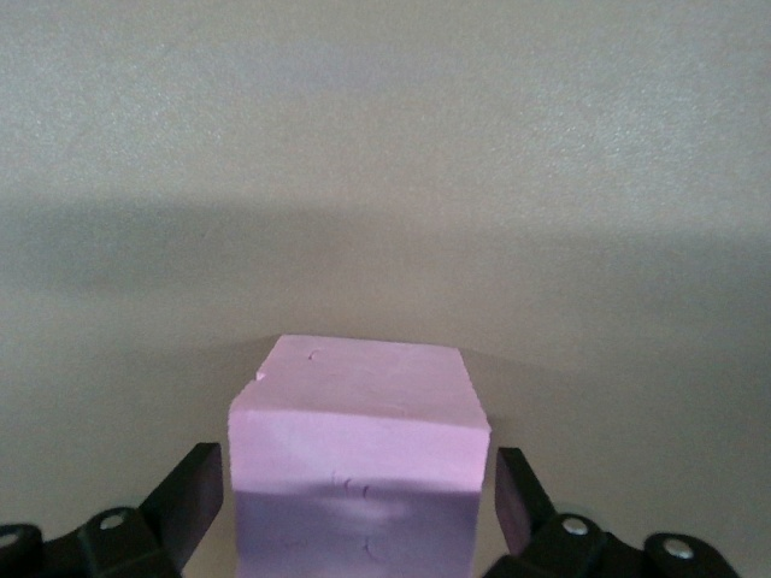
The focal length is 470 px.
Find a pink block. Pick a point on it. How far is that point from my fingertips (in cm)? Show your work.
Where the fingertips would meet: at (359, 470), depth ≈ 16.4 cm
Pink block: at (362, 482), depth ≈ 11.3 cm
Ahead = object depth − fingertip depth = 11.3 − 16.4 = -5.1 cm
Right of the fingertips ≈ 0.4 cm
Down from the fingertips ≈ -1.6 cm
Straight-line distance = √(ahead² + right² + down²) = √((-5.1)² + 0.4² + (-1.6)²) = 5.4 cm
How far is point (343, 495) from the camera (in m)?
0.11
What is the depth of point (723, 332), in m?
0.16
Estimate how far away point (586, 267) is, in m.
0.16
